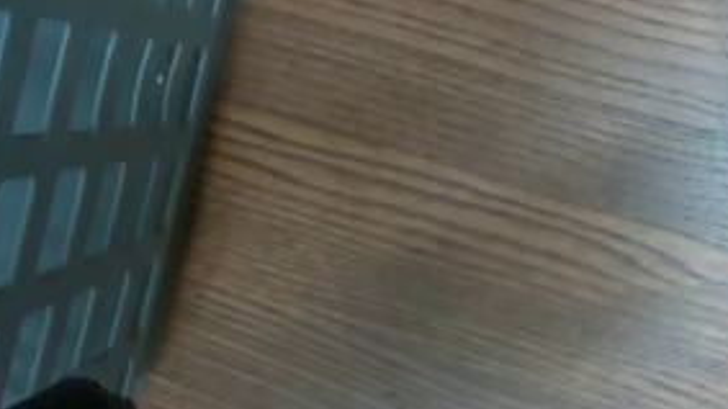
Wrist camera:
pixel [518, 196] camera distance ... 31.2cm
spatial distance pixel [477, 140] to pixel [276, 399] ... 12.8cm
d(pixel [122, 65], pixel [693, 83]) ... 19.2cm
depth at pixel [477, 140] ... 31.4cm
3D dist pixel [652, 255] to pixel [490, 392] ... 8.1cm
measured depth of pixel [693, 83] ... 29.1cm
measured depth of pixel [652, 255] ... 30.1cm
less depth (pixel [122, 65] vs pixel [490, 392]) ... Pixel [122, 65]
